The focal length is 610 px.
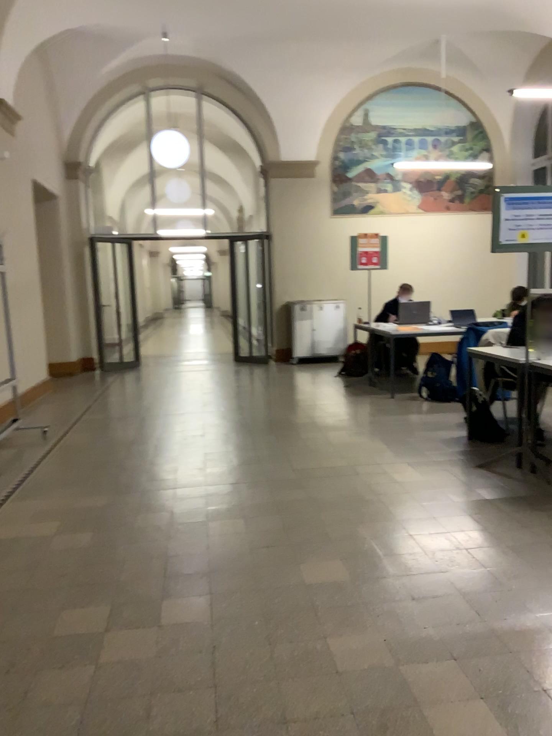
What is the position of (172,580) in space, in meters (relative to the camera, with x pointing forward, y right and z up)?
(2.65, -0.44, -0.96)

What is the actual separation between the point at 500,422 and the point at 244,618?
2.97 m

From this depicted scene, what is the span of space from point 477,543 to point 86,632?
1785 mm

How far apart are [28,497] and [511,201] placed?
3481mm

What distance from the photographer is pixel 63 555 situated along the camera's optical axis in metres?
2.95

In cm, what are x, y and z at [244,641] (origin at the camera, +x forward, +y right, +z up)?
(218, -11, -100)

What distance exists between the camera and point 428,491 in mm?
3643

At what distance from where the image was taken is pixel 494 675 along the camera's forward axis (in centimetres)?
195

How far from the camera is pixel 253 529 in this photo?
3.17 metres

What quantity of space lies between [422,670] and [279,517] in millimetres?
1418

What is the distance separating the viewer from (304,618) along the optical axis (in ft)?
7.58

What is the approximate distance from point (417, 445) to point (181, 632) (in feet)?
9.10

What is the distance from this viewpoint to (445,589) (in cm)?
249

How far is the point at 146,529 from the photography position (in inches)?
127

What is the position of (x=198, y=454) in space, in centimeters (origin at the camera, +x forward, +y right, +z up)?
(453, -56, -70)

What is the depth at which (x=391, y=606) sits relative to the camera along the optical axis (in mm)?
2367

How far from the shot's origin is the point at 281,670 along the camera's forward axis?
6.57ft
